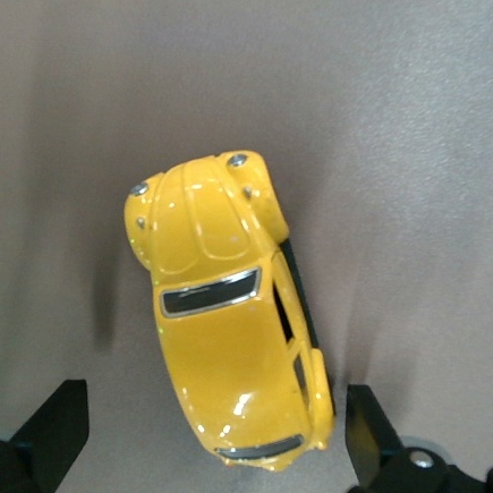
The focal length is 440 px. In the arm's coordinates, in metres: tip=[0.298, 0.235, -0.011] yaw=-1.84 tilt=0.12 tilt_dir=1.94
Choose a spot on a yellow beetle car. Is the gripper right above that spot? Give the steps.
Yellow beetle car: pixel (207, 229)
Spot straight below the gripper: (217, 408)
Error right in the image ≈ 0.004 m
Error up in the image ≈ 0.072 m
Image right, in the arm's axes = (cos(yaw), sin(yaw)) = (cos(-1.84), sin(-1.84)) = (-0.266, -0.964)
Image up, in the arm's axes = (-sin(yaw), cos(yaw)) = (0.964, -0.266)
Move = error right × image right + error up × image up = 0.004 × (-0.266, -0.964) + 0.072 × (0.964, -0.266) = (0.068, -0.023) m
Target = tip + move = (0.298, 0.235) + (0.068, -0.023) = (0.366, 0.212) m
Length of the move = √(0.068² + (-0.023)²) = 0.072 m
Lined up (within 0.02 m)? 0.072 ≥ 0.02, so no
